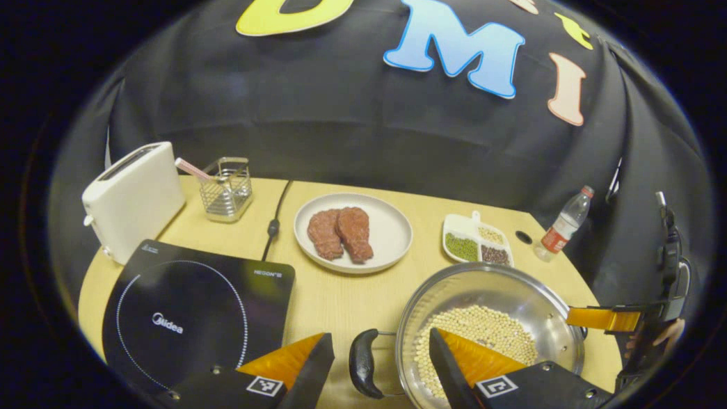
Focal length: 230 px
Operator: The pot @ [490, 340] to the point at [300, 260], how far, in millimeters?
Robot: 323
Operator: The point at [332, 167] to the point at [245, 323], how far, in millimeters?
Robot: 477
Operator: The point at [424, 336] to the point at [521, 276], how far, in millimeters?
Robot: 176
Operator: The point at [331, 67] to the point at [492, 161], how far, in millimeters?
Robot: 526
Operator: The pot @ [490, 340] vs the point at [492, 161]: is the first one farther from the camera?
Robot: no
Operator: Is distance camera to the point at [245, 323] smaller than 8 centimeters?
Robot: no
